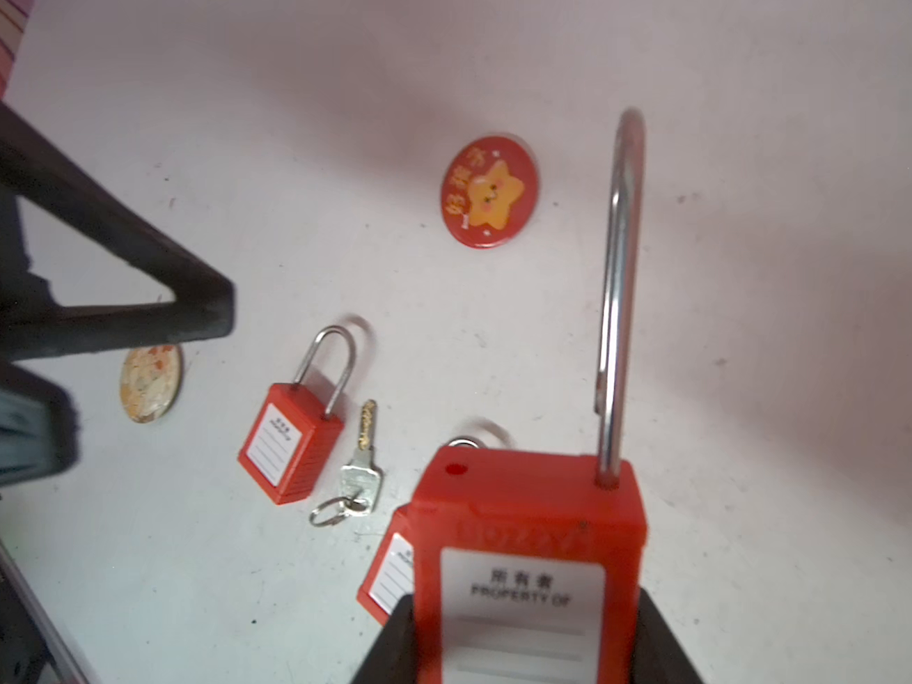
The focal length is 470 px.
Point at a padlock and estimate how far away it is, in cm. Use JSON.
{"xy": [297, 428], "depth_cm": 23.2}
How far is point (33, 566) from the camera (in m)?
0.35
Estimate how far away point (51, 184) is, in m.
0.11
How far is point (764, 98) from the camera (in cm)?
18.0
